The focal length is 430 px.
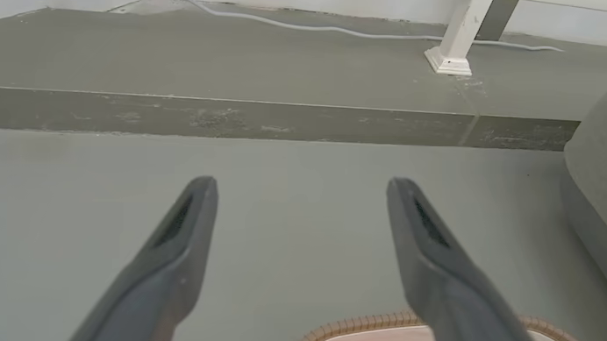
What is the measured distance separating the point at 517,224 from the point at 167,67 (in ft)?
1.91

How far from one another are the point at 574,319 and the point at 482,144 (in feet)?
1.04

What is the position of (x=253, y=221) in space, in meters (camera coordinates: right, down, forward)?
(-0.067, 0.067, 0.569)

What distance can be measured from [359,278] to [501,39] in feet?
2.28

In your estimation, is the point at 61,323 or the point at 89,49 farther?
the point at 89,49

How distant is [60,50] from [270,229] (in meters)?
0.43

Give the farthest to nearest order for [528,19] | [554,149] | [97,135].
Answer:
[528,19] → [554,149] → [97,135]

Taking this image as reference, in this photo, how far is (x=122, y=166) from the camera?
0.59m

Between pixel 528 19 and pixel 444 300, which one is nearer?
pixel 444 300

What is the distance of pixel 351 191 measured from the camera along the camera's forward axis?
0.64 m

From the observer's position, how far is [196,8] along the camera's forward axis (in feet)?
2.64

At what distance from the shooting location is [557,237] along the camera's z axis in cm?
63.9

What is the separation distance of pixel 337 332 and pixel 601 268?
44.2 cm

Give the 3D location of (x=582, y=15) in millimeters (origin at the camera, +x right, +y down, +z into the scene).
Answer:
(632, -352, 971)

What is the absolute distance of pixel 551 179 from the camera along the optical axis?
0.73 m

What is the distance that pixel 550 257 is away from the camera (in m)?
0.61

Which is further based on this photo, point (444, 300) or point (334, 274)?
point (334, 274)

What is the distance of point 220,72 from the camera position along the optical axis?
2.203 feet

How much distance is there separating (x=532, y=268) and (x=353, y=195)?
0.851 ft

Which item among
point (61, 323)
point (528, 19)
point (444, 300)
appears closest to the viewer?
point (444, 300)

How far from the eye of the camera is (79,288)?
46.3 cm

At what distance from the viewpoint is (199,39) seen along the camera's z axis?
2.396 ft

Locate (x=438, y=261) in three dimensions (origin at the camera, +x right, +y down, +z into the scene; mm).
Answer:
(24, 16, 77)
